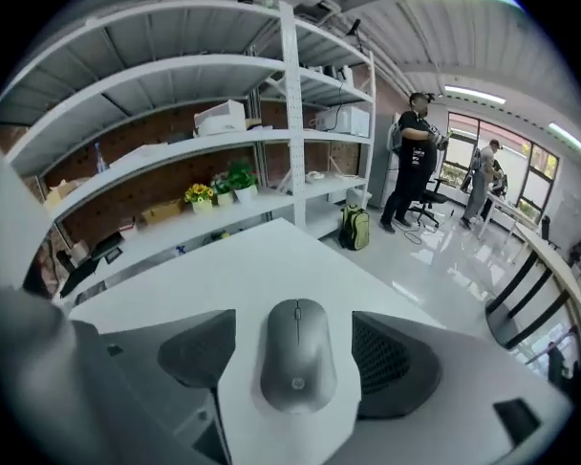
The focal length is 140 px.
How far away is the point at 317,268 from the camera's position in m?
0.21

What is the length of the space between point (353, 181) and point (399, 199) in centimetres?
71.6

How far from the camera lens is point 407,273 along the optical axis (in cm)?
109.1

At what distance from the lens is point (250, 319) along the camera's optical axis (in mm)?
152

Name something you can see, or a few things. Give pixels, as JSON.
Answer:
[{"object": "grey mouse", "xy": [297, 368]}]

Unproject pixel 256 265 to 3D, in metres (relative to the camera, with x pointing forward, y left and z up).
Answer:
(0.231, 0.056, -0.054)

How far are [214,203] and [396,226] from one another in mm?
2149

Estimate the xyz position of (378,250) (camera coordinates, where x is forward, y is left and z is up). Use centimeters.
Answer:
(138.1, -93.9, -18.0)

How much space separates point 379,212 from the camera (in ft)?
6.76

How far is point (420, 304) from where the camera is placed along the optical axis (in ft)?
2.69

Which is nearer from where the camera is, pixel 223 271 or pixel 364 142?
pixel 223 271

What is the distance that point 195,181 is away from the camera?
108.6cm

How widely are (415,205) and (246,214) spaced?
2.83m

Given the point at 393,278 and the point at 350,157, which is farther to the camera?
the point at 350,157

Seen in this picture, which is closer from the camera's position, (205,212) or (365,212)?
(205,212)

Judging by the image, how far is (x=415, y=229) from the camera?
1.65 meters

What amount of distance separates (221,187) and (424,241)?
2237 millimetres

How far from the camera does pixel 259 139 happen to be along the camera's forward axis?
69.2 cm
